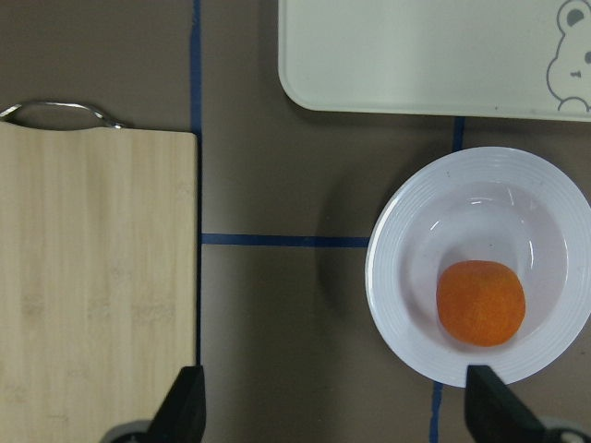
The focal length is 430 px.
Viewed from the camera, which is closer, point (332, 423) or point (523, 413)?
point (523, 413)

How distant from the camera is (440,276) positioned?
17.85 inches

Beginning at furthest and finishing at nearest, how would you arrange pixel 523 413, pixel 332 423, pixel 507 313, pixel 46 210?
1. pixel 332 423
2. pixel 46 210
3. pixel 507 313
4. pixel 523 413

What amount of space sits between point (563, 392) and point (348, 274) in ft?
0.911

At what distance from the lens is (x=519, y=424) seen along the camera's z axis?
0.111 metres

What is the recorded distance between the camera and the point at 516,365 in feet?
1.467

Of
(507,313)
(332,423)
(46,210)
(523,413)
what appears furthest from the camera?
(332,423)

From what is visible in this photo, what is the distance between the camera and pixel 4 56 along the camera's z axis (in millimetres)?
440

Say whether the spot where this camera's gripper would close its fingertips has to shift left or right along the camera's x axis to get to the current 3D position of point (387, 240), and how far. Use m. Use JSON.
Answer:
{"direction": "right", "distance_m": 0.077}

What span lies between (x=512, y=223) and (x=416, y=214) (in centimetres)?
11.2

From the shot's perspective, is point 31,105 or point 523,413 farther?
point 31,105

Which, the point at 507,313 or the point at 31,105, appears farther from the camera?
the point at 31,105

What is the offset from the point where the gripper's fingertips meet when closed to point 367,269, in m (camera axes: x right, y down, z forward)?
(0.058, -0.012, 0.269)

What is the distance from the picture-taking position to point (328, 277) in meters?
0.463

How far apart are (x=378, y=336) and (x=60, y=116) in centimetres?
41.0

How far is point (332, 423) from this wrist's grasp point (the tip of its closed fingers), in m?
0.350

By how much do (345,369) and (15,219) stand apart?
37.8 cm

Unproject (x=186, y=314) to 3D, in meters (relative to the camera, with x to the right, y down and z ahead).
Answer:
(-0.116, 0.095, 0.446)

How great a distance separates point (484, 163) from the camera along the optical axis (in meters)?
0.431

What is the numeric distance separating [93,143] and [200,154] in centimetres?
10.7

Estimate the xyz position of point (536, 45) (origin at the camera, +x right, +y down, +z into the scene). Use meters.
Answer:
(0.248, -0.184, 0.442)

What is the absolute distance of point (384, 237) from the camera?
42.7 cm

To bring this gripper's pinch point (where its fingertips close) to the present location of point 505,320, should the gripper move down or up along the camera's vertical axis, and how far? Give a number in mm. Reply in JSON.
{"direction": "down", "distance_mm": 35}

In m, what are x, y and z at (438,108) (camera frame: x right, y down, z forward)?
(0.146, -0.120, 0.445)

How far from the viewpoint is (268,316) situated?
0.460 metres

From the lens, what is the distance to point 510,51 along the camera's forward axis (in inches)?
17.43

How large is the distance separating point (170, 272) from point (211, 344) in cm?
8.8
